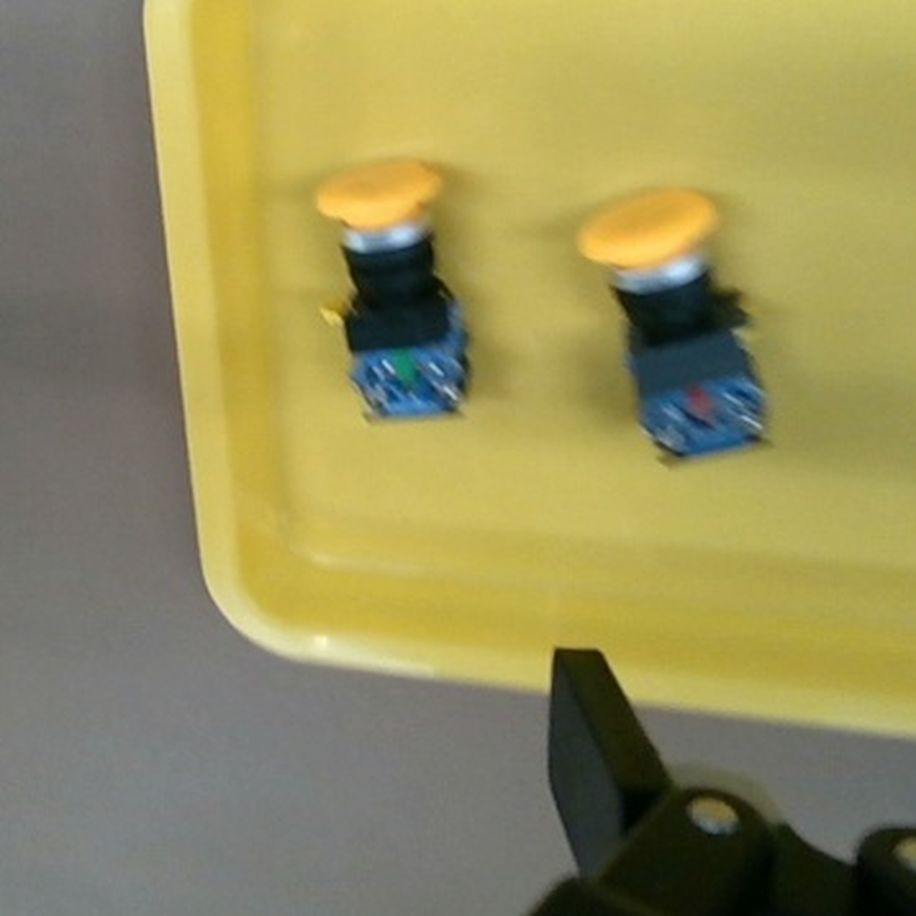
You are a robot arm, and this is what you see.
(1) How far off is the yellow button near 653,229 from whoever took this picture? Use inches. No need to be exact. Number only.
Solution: 11
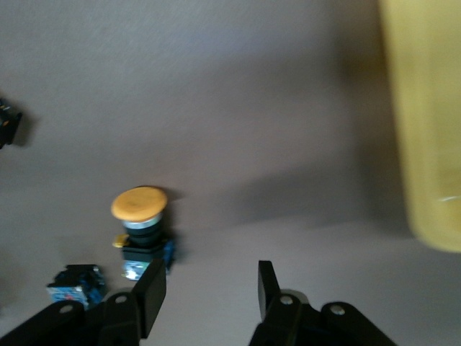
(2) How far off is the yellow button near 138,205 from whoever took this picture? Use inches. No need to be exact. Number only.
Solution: 8
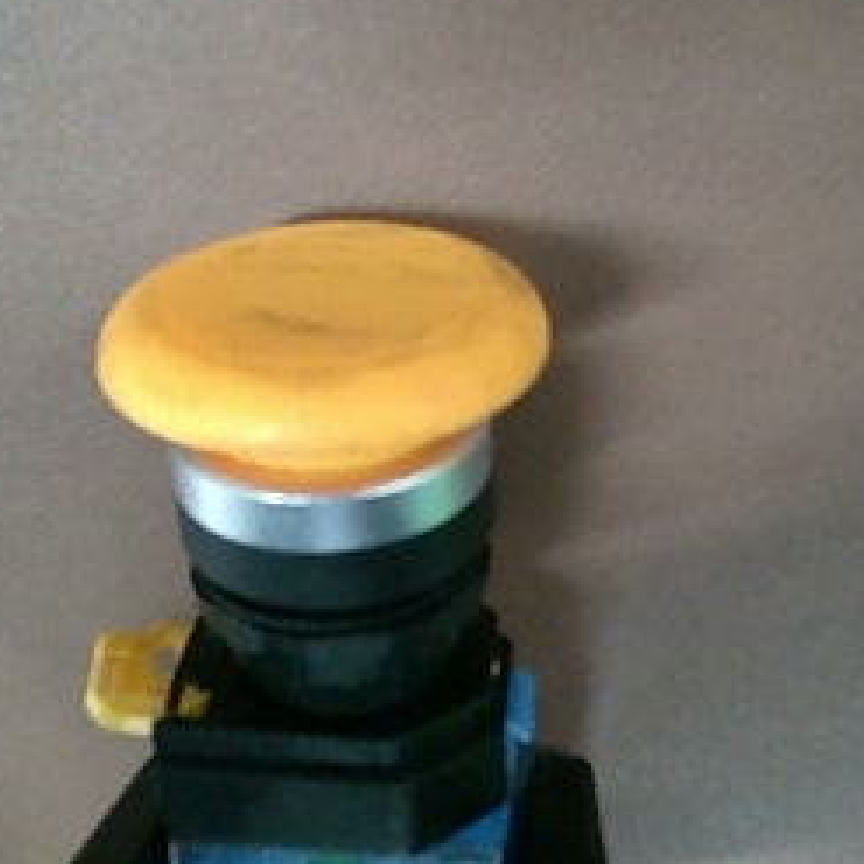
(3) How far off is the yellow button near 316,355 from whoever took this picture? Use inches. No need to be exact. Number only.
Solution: 4
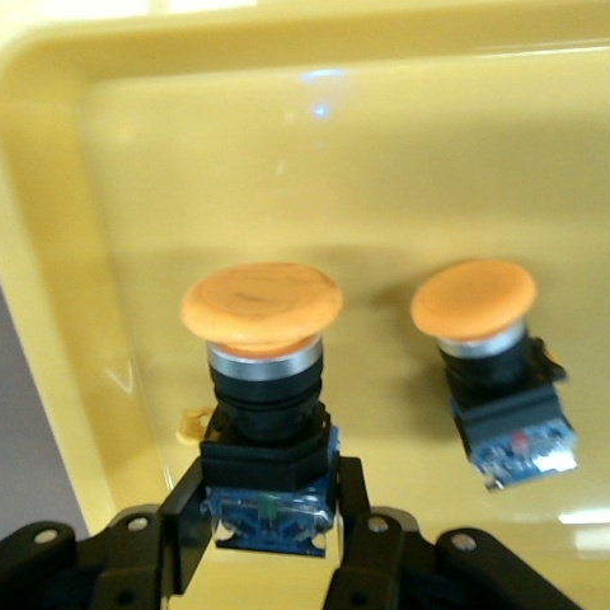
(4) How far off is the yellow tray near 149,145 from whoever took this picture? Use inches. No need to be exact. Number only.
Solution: 6
